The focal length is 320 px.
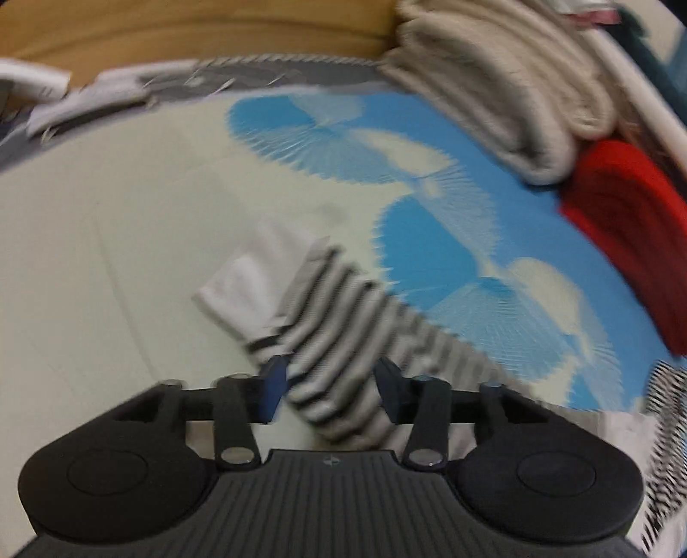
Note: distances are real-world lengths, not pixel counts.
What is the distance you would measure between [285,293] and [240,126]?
28.1 cm

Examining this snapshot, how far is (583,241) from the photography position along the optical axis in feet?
1.845

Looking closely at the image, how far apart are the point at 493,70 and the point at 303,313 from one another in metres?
0.707

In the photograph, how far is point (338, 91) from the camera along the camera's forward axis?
57.0cm

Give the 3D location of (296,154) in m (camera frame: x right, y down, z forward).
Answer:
(-0.052, -0.167, 0.382)

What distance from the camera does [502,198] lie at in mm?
512

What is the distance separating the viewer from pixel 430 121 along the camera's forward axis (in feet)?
2.037

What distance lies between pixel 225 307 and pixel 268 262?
55 mm

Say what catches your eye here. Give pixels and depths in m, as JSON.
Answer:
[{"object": "bed", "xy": [107, 258], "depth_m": 0.217}, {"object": "white cuff", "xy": [245, 279], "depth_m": 0.245}]

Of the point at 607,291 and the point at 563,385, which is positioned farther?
the point at 607,291

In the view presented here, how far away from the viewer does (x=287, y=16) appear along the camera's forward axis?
0.523m

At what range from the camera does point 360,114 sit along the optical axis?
0.521 m

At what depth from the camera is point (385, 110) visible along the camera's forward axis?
0.570m

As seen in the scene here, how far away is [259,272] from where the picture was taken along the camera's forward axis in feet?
0.829

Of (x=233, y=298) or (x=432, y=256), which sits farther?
(x=432, y=256)

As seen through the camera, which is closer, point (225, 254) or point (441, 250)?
point (225, 254)

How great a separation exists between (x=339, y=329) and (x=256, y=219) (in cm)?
13.5

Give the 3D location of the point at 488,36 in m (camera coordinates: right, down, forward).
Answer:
(0.374, -0.610, 0.533)
